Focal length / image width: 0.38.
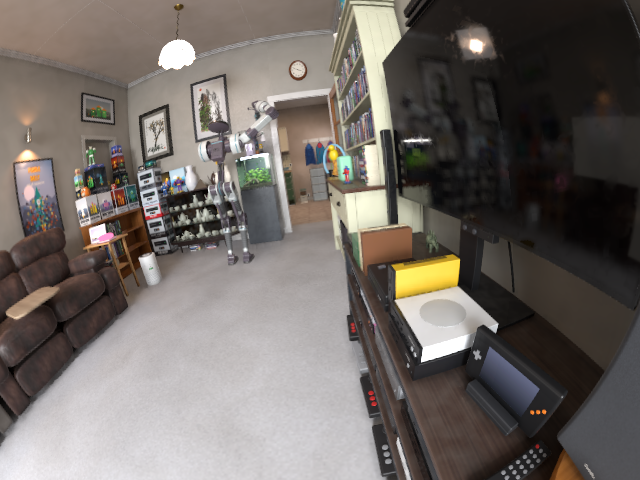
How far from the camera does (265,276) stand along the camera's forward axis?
88.64 inches

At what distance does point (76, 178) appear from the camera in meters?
1.92

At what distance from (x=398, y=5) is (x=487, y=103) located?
1.22 metres

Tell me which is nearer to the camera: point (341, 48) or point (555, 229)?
point (555, 229)

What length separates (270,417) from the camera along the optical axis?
2.723ft

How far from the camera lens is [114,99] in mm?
2514

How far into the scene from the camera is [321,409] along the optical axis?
85.8 cm

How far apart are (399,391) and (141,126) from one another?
4.62 meters

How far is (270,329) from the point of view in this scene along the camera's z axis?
4.779 feet

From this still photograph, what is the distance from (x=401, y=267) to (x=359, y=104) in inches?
52.03

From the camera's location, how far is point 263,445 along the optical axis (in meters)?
0.69

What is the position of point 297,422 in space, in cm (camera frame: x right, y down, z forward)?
(-9.1, 73.8, 80.1)

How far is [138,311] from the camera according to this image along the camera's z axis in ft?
5.73

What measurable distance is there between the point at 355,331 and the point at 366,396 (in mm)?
456

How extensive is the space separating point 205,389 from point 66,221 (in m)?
2.79

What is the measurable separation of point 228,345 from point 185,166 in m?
3.08

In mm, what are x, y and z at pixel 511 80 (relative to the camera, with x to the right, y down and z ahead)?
(395, -329, 319)

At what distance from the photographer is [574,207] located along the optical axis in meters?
0.25

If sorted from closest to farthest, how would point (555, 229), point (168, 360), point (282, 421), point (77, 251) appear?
1. point (555, 229)
2. point (282, 421)
3. point (168, 360)
4. point (77, 251)

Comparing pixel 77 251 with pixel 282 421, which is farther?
pixel 77 251

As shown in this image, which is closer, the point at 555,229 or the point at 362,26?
the point at 555,229

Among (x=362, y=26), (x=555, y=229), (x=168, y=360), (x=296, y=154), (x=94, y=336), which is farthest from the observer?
(x=296, y=154)

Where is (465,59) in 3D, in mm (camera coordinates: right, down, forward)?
(375, -466, 434)
